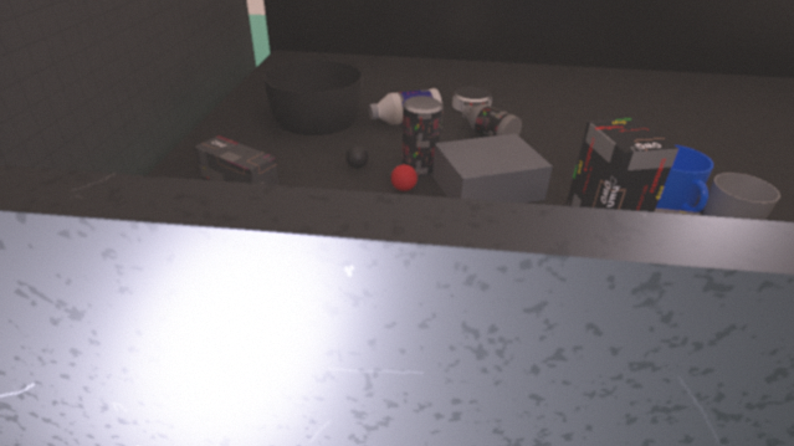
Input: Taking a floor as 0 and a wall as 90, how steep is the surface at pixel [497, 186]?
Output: About 90°
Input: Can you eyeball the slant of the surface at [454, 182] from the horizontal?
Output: About 90°
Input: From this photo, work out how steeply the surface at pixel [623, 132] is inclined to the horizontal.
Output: About 0°
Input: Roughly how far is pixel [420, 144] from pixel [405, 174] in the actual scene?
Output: About 6.6 cm
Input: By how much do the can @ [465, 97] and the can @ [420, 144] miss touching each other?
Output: About 23.1 cm
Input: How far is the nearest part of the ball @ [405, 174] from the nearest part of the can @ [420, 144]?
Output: About 2.5 cm
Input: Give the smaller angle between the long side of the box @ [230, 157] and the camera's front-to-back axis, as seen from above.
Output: About 57°
